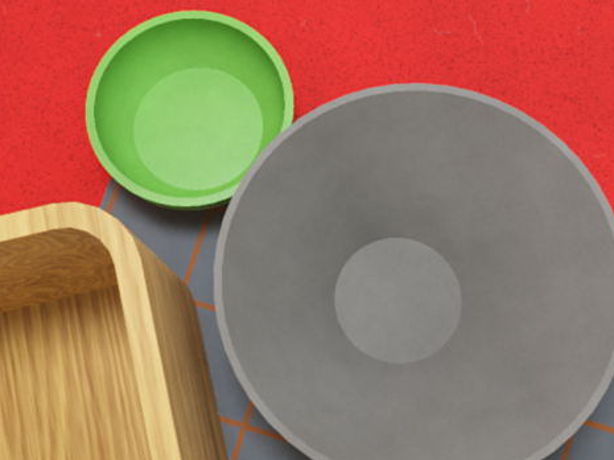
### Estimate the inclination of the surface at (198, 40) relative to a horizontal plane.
About 64 deg.

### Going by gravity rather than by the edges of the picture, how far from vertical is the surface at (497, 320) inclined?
About 39 deg.

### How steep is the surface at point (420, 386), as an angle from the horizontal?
About 51 deg.

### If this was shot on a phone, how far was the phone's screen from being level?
About 14 deg.

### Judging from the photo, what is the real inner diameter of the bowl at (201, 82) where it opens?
About 9.2cm.

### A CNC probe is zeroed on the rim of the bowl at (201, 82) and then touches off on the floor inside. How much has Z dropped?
About 2.7cm.

